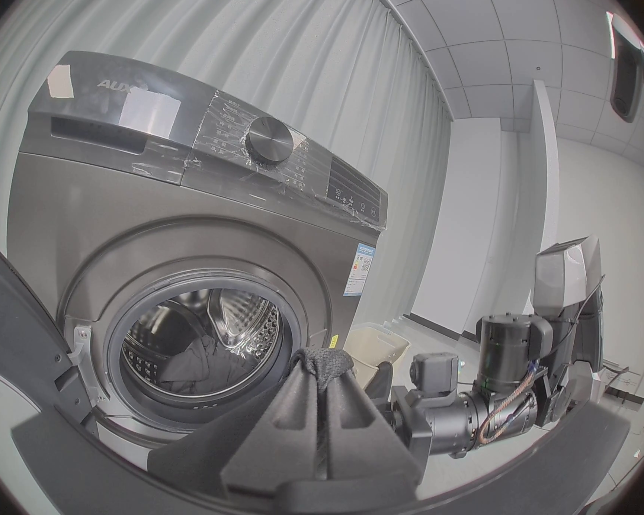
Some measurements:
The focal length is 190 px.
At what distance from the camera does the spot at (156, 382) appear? The spot at (156, 382) sits about 30.6 cm away.
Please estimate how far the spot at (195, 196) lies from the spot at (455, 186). roughly 284.8 cm
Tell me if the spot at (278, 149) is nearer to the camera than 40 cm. yes
